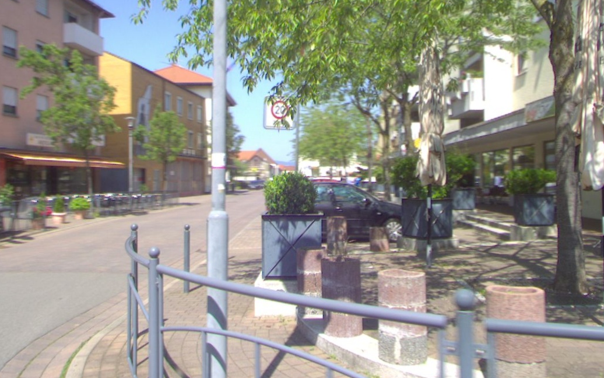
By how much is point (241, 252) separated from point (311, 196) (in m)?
6.38

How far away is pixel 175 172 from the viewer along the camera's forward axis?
51.9m

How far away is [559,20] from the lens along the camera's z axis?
669cm

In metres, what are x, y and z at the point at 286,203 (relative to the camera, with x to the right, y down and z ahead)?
(-0.18, 0.15, 6.40)

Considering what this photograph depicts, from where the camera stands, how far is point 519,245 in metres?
11.1

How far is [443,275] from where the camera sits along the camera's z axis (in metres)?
8.05

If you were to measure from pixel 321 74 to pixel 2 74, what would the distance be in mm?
25397

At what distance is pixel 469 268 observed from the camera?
8555 millimetres

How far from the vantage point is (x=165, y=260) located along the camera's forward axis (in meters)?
11.6

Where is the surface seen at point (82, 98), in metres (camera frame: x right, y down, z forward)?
(-8.84, -3.49, 22.35)

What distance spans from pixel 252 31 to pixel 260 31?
281 mm

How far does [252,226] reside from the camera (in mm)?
19491

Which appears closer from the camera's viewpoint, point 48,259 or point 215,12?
point 215,12

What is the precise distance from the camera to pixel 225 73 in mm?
3150

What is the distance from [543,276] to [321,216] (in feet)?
11.5

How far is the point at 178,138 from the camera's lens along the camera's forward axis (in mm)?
37660

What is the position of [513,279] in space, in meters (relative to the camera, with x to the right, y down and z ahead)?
(2.74, 1.13, 7.74)

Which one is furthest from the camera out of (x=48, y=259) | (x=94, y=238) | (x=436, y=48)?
(x=94, y=238)

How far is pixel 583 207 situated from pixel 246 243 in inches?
357

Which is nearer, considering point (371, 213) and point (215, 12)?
point (215, 12)

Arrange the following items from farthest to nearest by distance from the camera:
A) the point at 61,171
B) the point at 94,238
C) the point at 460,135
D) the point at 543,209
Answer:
the point at 61,171 > the point at 460,135 > the point at 94,238 > the point at 543,209

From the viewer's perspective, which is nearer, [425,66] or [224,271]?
[425,66]

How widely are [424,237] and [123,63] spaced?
120 ft
